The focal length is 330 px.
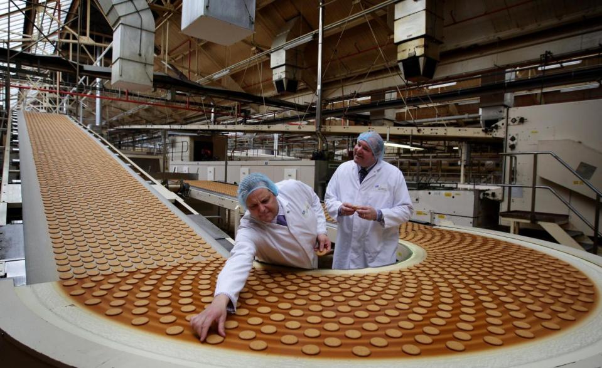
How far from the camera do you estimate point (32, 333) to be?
763mm

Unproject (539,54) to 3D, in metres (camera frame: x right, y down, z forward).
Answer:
(3.23, -1.75, 4.48)

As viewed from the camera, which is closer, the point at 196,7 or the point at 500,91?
the point at 196,7

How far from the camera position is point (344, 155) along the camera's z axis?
838 cm

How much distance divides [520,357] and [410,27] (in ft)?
13.5

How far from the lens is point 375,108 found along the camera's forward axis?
6340 millimetres

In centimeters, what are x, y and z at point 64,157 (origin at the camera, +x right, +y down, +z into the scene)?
(-215, -25, 301)

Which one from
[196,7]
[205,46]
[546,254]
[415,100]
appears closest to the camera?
[546,254]

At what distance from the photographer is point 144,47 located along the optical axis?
17.4ft

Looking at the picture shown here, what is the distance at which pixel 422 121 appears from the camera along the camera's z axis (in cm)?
893

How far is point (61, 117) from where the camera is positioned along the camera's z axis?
5.60 metres

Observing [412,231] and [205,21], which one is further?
[205,21]

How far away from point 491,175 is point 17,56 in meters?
10.8

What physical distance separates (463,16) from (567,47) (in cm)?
135

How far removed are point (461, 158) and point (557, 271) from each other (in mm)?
5773

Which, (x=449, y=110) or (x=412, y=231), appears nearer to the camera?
(x=412, y=231)

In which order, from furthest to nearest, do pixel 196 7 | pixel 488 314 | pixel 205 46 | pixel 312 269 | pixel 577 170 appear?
pixel 205 46 > pixel 577 170 > pixel 196 7 > pixel 312 269 > pixel 488 314

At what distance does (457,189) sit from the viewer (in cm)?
468

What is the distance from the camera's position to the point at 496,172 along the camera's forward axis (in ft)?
34.9

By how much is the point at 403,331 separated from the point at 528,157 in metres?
4.36

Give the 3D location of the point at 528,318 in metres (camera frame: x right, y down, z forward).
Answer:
(0.68, 0.40, 0.99)

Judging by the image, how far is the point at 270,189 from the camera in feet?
4.35

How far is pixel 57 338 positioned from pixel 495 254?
185 centimetres
